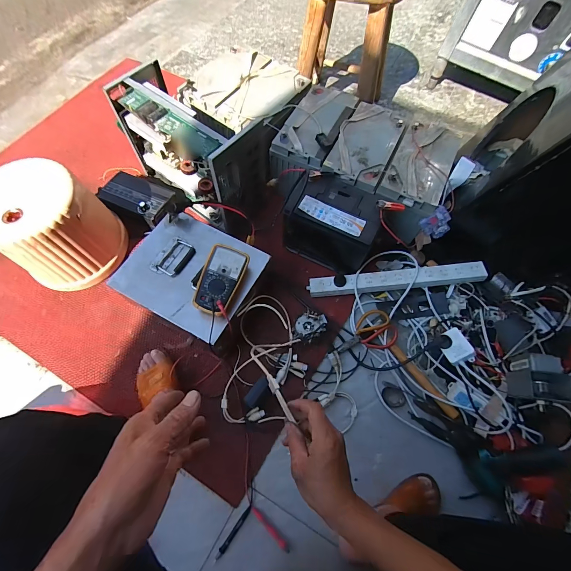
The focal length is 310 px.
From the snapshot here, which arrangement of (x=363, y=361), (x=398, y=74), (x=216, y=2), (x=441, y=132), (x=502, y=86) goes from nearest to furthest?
(x=363, y=361) → (x=441, y=132) → (x=502, y=86) → (x=398, y=74) → (x=216, y=2)

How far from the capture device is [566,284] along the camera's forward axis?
33.21 inches

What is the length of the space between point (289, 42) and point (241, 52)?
575mm

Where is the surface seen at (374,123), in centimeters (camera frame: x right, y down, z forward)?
(27.1, -49.4, 94.2)

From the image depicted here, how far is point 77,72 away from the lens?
136.8 cm

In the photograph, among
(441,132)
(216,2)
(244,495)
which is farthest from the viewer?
(216,2)

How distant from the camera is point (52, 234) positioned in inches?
28.90

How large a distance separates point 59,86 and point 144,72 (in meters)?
0.785

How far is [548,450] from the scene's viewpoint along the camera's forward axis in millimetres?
716

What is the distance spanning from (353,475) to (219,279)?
57.4 cm

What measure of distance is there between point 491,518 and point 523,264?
2.083 feet

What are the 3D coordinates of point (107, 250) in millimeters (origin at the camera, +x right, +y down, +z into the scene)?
(-509, -100, 883)

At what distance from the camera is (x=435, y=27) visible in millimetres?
1597

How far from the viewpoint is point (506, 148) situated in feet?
3.436

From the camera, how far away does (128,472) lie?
26.1 centimetres

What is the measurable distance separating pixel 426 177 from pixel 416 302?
35.6 cm

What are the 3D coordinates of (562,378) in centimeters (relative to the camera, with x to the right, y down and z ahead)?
(63.8, 21.4, 71.4)

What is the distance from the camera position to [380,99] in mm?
1325

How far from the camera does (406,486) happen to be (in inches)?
27.92

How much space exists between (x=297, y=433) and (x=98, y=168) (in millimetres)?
1150

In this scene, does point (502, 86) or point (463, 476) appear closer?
point (463, 476)

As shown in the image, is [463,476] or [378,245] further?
[378,245]

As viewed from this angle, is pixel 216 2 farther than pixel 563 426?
Yes
